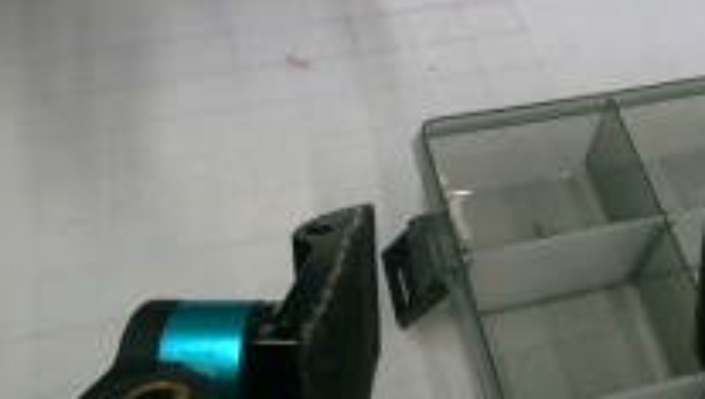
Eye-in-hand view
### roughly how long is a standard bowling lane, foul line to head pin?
About 18.3 m (60 ft)

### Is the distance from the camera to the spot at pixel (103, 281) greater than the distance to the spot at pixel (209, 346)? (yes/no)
Yes.

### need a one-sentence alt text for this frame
A black gripper finger with a shiny blue section next to a clear grey divided box on a pale surface with faint grid lines.

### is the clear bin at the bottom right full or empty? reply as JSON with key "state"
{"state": "empty"}

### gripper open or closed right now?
It looks open, with a wide gap between the black finger on the left and the dark edge at the far right.

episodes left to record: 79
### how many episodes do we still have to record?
There are 79 episodes left to record.

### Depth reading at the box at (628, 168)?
About 23.1 centimeters.

